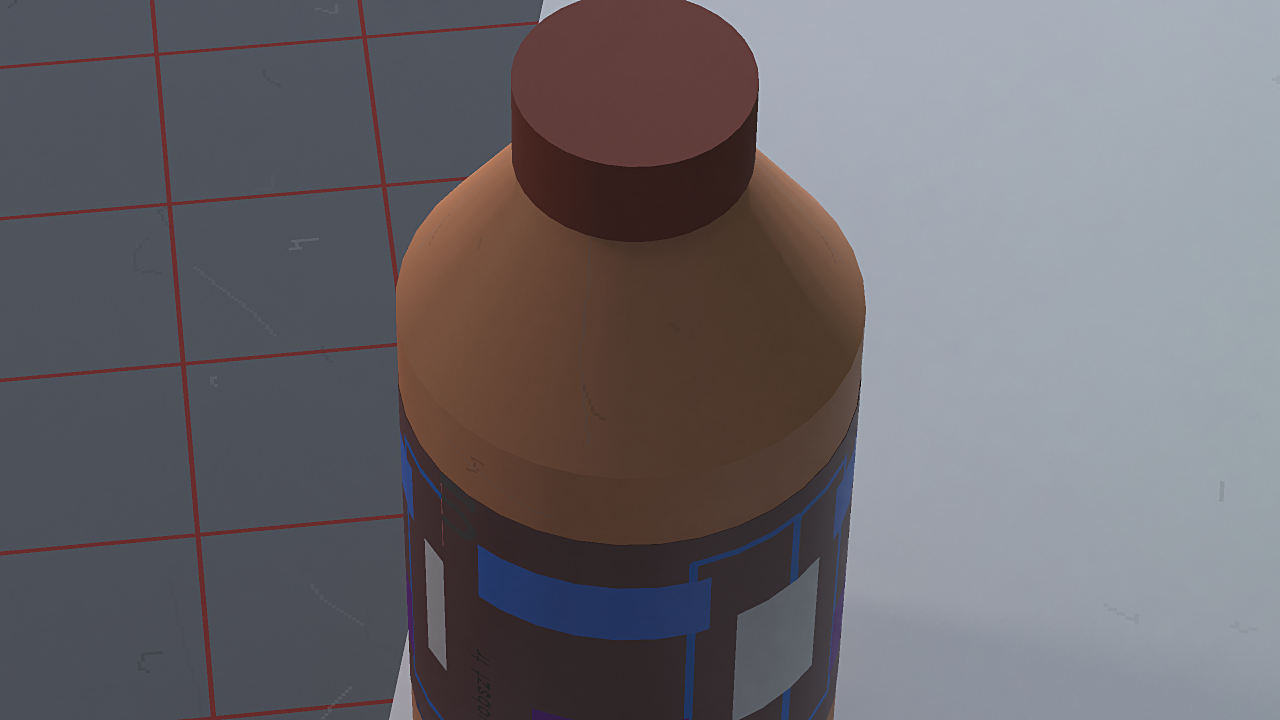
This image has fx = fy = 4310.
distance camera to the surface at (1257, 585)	63.6 cm
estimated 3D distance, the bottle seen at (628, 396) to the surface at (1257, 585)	14.5 cm
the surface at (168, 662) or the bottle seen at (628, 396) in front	the bottle seen at (628, 396)
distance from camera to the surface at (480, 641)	56.5 cm
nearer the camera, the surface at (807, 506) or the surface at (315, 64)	the surface at (807, 506)
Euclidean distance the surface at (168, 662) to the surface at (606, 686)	9.0 cm
